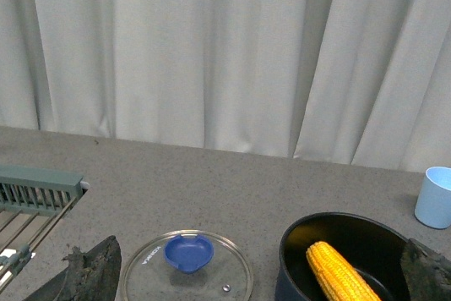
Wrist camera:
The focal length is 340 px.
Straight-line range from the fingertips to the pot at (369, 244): 38.3 centimeters.
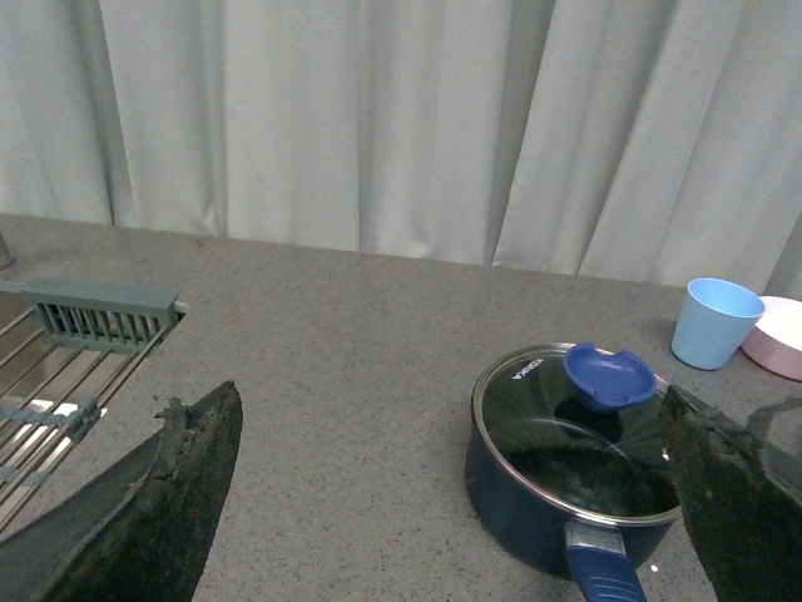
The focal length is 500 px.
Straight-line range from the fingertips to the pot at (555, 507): 24.5 centimeters.
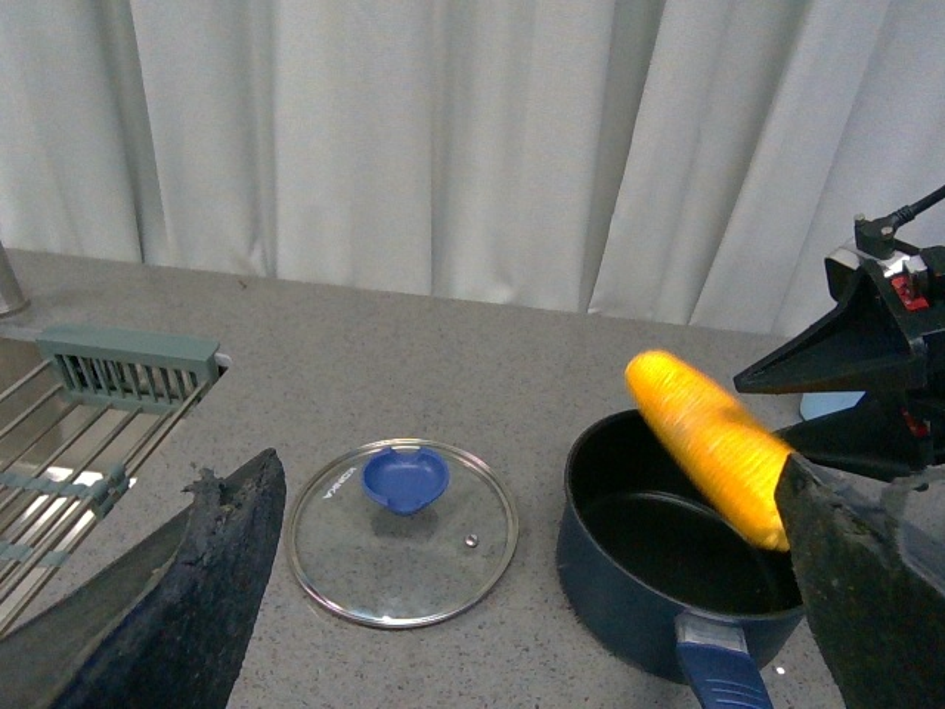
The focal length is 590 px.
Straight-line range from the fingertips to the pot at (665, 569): 36.3 centimeters.
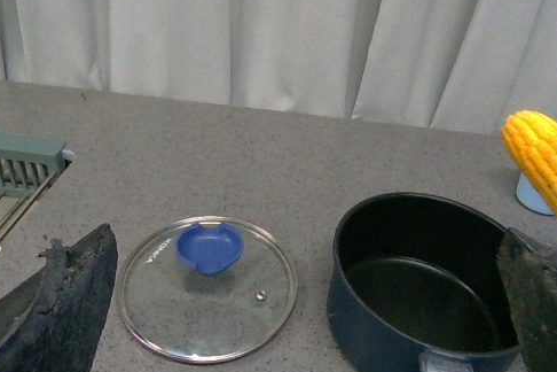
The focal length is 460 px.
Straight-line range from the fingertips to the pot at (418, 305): 37.3 centimeters.
